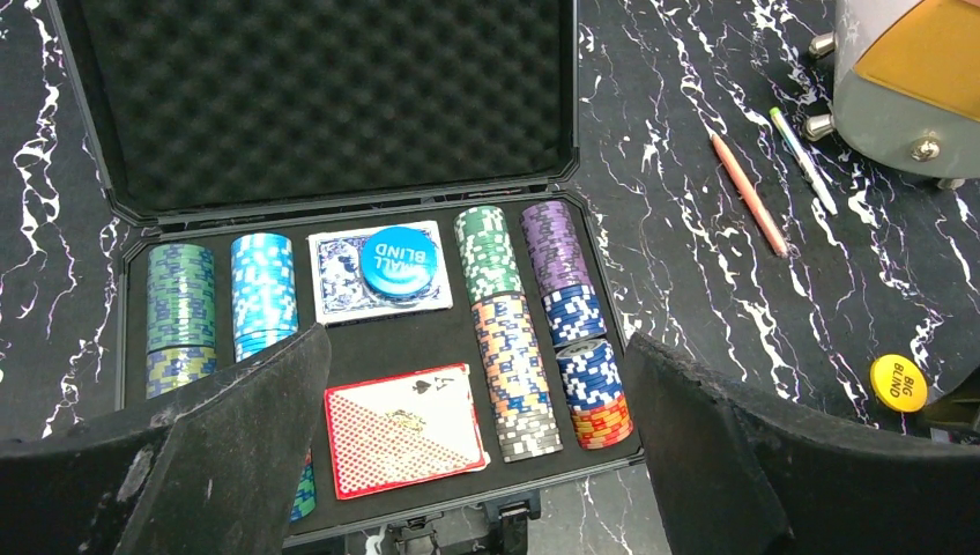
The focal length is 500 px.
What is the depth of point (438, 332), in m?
0.34
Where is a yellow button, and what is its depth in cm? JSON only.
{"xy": [899, 386], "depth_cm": 43.1}
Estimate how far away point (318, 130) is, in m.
0.36
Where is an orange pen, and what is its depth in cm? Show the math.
Pixel: (770, 230)
Edge pixels: (711, 132), (786, 255)
Span in the image = sqrt((786 - 711)**2 + (255 - 132)**2) = 144 px
Actual span ~ 14.3 cm
Distance = focal length * actual span / span in the image = 500 * 14.3 / 144 = 49.7 cm
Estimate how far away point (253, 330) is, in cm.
30.5
